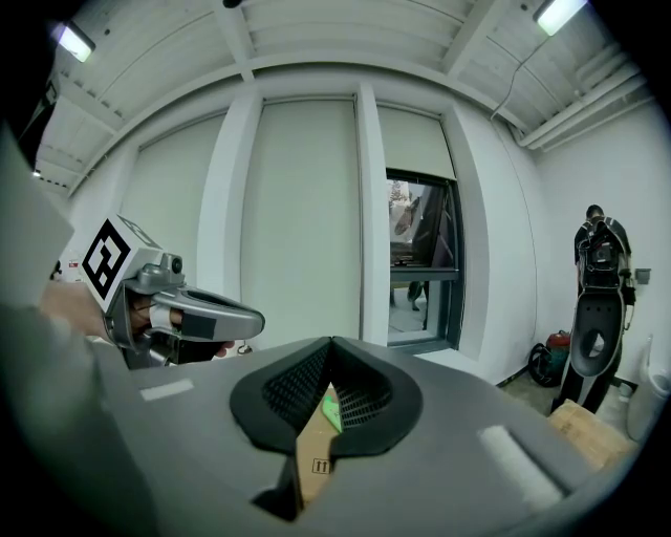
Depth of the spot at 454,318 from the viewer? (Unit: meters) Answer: 1.106m
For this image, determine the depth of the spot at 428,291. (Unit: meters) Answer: 1.450m
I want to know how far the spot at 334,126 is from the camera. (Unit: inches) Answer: 39.4in
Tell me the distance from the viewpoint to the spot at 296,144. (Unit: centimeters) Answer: 98.5cm
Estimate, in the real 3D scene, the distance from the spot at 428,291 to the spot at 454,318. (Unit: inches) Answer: 15.5in
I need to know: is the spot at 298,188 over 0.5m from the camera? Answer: yes
